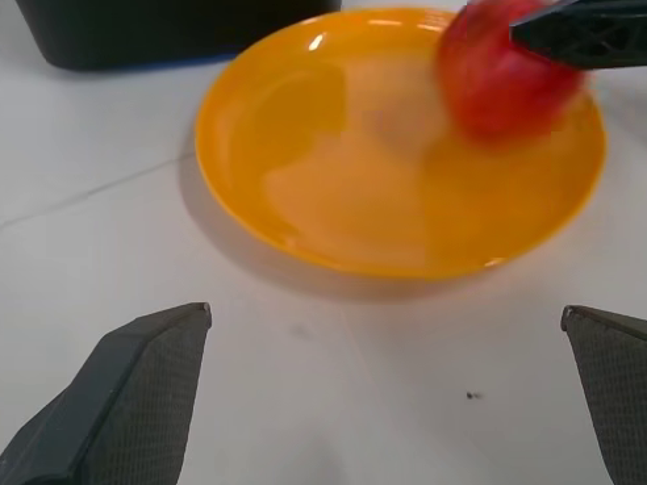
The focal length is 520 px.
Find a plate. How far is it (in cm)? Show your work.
Position in the image: (316, 212)
Edge pixels: (196, 144), (606, 144)
Span in pixels = 606 − 196 = 410 px
True span ≈ 19.2 cm
Depth = focal length × true span / span in pixels = 520 × 19.2 / 410 = 24.4 cm
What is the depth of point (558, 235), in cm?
23.5
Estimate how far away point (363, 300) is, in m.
0.218
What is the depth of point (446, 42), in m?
0.244
